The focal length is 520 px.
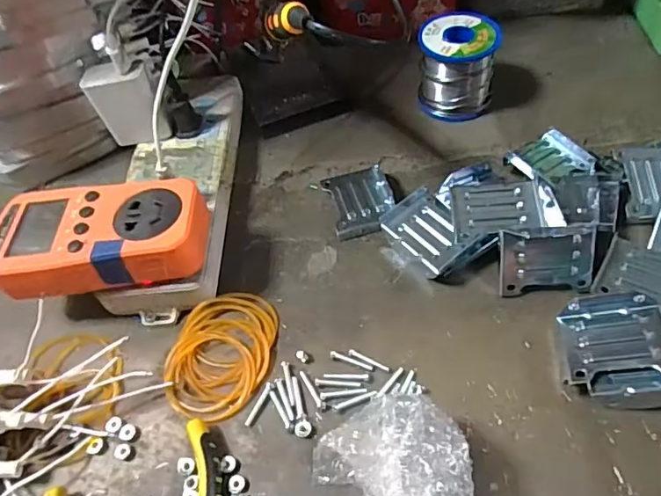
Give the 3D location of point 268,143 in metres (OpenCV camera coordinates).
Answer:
(-0.054, -0.091, 0.460)

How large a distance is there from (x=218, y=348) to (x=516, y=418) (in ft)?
0.61

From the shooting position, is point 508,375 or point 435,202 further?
point 435,202

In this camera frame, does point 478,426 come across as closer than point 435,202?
Yes

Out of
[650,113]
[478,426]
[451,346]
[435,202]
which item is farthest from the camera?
[650,113]

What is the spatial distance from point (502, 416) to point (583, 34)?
1.300ft

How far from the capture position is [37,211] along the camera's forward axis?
1.138 feet

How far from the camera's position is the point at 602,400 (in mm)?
288

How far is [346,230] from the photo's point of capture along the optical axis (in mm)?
381

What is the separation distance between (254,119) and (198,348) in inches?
8.61

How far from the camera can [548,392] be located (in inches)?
11.67

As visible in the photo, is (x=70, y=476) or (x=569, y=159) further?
(x=569, y=159)

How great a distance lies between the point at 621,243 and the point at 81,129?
17.01 inches

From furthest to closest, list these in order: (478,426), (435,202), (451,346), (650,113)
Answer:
(650,113) → (435,202) → (451,346) → (478,426)

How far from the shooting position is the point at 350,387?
0.31 metres

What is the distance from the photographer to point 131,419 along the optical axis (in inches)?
12.46

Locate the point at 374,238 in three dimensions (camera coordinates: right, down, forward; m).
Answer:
(0.033, -0.007, 0.380)

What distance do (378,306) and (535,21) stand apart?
1.176 ft

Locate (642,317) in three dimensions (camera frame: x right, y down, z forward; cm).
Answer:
(18.0, 4.0, 29.1)

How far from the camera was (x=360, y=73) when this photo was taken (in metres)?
0.48

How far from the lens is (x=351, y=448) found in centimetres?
24.8

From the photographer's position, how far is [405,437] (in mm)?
237

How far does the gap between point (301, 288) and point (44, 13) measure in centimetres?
29.1
